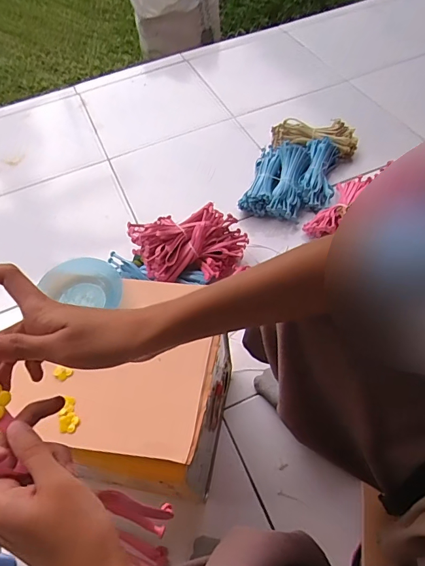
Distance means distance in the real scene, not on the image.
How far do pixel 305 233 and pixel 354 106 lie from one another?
1.885 feet

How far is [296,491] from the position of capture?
64.5cm

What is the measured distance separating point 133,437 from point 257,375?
1.052 ft

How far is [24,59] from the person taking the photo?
193.9cm

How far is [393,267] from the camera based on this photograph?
12.48 inches

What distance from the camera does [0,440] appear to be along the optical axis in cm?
26.1

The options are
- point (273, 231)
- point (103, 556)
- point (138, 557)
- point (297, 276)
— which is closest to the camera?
point (103, 556)

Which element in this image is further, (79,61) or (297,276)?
(79,61)

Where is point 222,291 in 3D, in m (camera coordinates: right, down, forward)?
(0.008, 0.006, 0.305)

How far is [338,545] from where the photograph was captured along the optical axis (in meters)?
0.602

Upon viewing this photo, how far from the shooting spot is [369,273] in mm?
323

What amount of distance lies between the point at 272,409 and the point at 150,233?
409 millimetres

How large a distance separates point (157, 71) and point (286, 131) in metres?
0.598

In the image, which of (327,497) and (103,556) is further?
(327,497)

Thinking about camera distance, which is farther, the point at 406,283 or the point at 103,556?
the point at 406,283

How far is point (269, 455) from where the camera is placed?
67.4 cm

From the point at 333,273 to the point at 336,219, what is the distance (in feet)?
1.939

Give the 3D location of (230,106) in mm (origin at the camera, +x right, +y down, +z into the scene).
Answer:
(70, -683, 1591)

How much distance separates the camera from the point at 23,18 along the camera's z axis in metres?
2.191

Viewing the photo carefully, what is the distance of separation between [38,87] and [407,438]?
79.16 inches

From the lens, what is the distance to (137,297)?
1.901 ft

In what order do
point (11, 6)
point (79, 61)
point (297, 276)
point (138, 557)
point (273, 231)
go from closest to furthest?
point (297, 276)
point (138, 557)
point (273, 231)
point (79, 61)
point (11, 6)

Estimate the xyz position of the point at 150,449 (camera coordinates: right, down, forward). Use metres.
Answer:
(-0.070, 0.190, 0.466)
